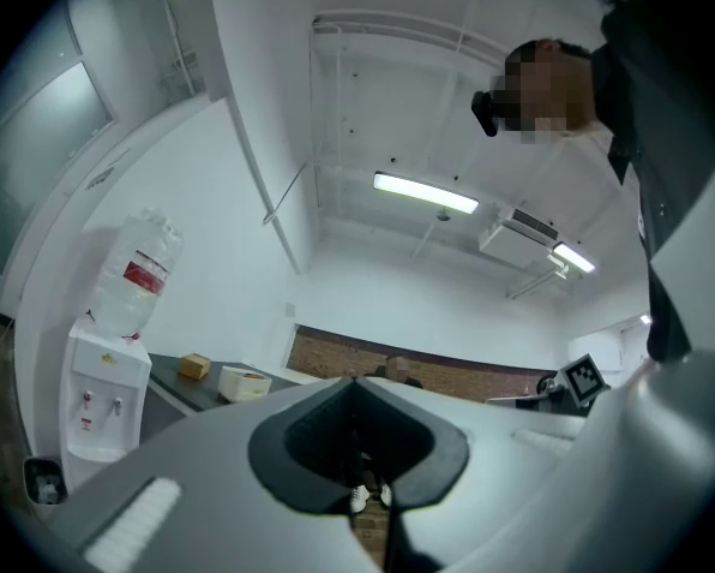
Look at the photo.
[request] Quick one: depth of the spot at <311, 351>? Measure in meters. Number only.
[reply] 2.48
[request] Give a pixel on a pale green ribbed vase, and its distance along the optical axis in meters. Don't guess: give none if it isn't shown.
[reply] none
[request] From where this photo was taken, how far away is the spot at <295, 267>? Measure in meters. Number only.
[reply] 2.41
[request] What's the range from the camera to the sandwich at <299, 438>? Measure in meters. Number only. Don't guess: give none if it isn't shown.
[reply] none
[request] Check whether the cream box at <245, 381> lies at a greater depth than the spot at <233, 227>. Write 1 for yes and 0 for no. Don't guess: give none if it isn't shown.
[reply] 0
